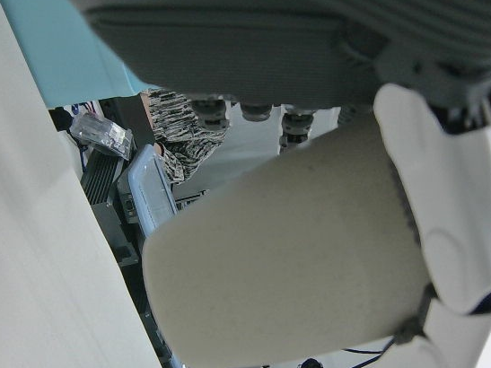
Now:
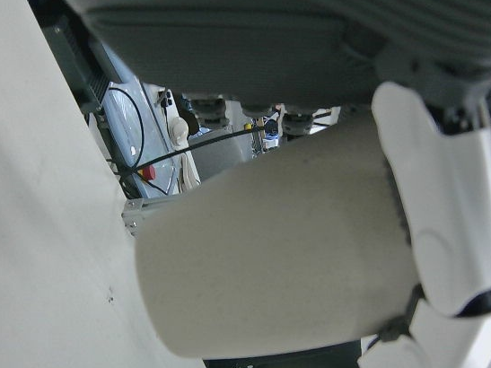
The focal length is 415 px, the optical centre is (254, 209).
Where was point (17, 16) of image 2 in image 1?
[140, 343]
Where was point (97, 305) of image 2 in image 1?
out of view
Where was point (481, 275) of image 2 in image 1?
moved
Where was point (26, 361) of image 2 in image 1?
out of view
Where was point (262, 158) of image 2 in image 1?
moved
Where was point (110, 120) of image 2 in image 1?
[170, 352]
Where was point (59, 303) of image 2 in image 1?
out of view
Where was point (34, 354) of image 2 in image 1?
out of view
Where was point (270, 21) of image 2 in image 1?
on the gripper
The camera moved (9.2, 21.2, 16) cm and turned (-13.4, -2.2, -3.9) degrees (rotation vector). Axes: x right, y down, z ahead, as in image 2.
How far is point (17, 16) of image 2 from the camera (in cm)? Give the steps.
Match in image 1: (140, 343)
Lens distortion: small
Corrected for the turn = (140, 343) rotated by (13.4, 2.2, 3.9) degrees = (156, 234)
Shift in y = 234 - 16 = 218 px
Pixels from centre = 234 - 209 = 25 px
Depth = (focal length × move down - pixels from centre × move ahead) / shift = (415 × 21.2 - 25 × 16) / 218 = (8798 - 400) / 218 = 8398 / 218 = 38.5 cm
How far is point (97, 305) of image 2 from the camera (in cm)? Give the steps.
Match in image 1: out of view, so can't triangulate
Estimated depth ≈ 44.9 cm
